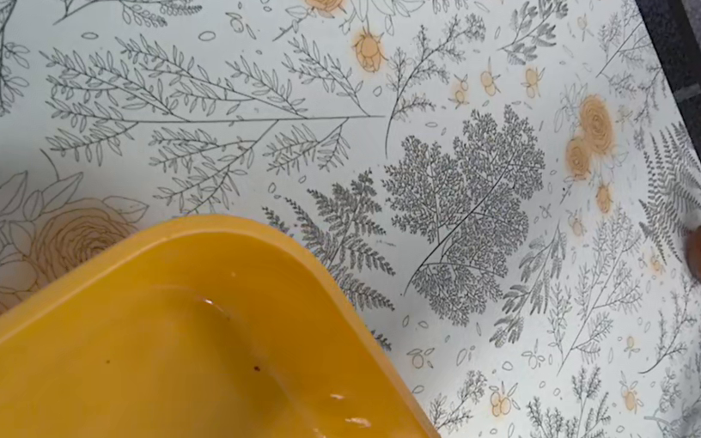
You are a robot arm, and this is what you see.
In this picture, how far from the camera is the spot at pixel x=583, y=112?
It's roughly 433 mm from the lens.
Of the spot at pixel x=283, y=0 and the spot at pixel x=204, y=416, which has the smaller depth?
The spot at pixel x=204, y=416, I think.
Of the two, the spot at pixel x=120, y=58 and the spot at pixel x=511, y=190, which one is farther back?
The spot at pixel x=511, y=190, by depth.
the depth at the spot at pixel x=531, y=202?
Somewhere near 382 mm.
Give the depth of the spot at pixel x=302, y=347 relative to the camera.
It's roughly 243 mm from the lens.
